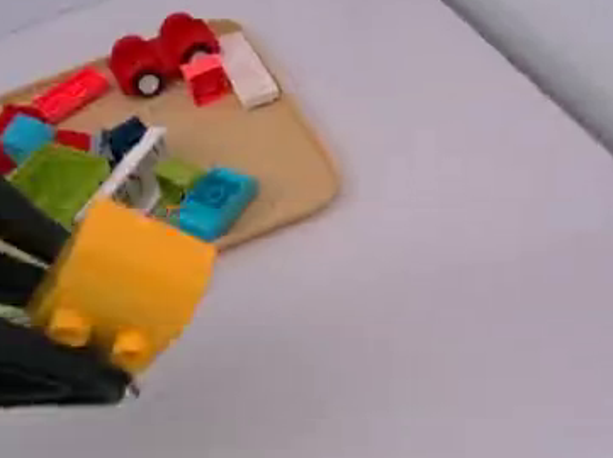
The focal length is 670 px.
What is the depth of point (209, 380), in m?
0.409
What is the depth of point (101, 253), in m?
0.148
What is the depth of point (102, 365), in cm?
16.1
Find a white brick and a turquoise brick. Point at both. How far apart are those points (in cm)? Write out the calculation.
White brick: pixel (247, 70), depth ≈ 56.5 cm
Turquoise brick: pixel (218, 201), depth ≈ 46.9 cm
Offset in the image plane ≈ 12.2 cm
Depth offset = 56.5 − 46.9 = 9.6 cm
Straight-line distance = √(offset in the image plane² + depth offset²) = √(12.2² + 9.6²) = 15.5 cm
